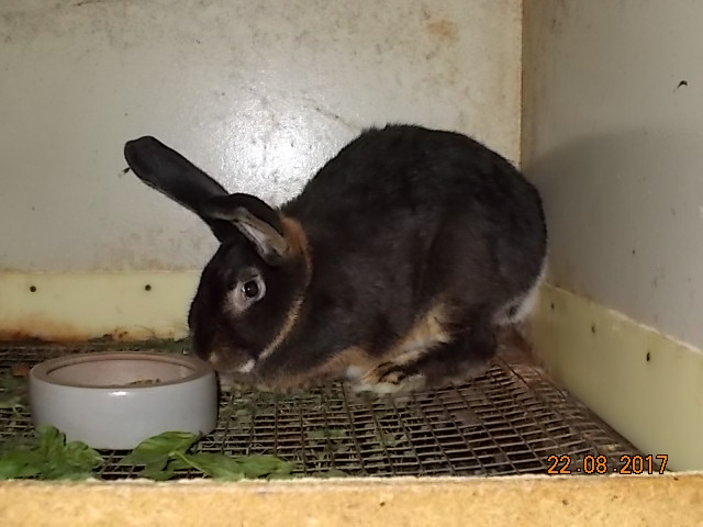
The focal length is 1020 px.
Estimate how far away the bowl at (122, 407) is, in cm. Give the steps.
Edge pixels: (29, 400), (217, 400)
Real size ≈ 14.7 cm
Apparent size = 217 − 29 = 188 px
Depth = focal length × real size ÷ apparent size = 1020 × 14.7 ÷ 188 = 79.8 cm
